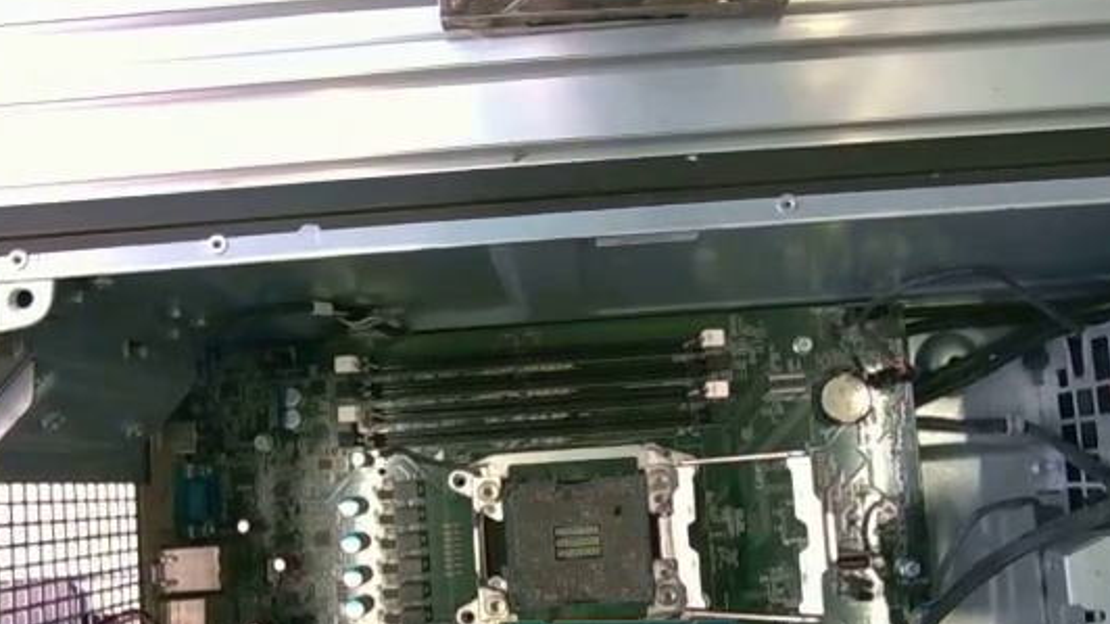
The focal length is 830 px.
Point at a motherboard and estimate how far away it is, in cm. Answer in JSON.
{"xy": [393, 495], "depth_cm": 34.2}
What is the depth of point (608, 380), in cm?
34.3
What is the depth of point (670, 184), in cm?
19.8
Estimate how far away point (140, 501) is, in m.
0.311
